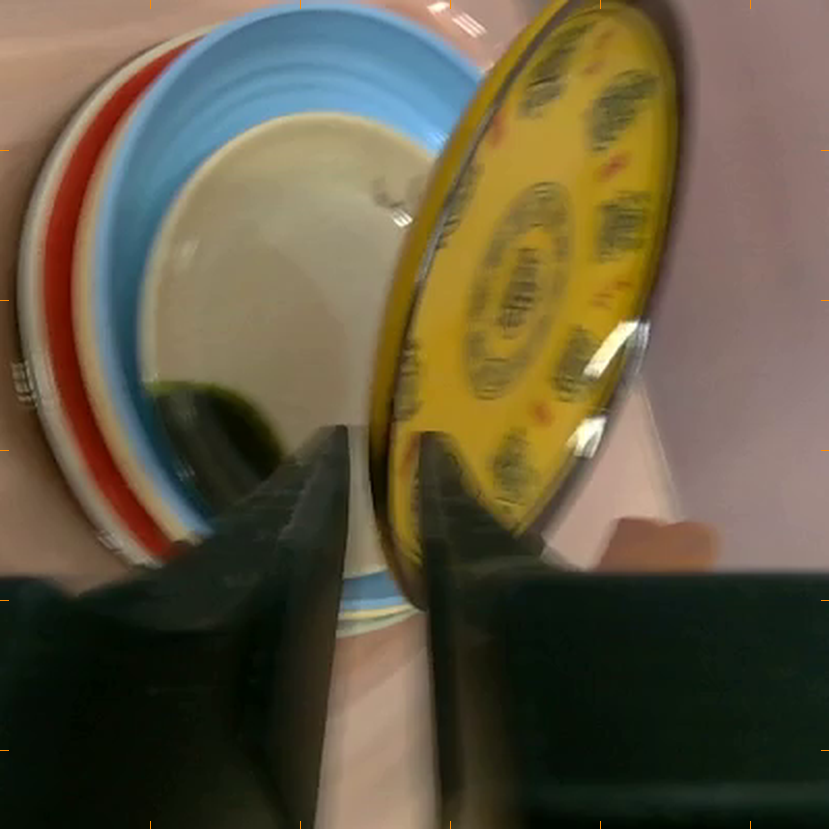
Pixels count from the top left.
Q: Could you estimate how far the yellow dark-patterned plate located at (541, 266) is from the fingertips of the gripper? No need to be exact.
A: 8cm.
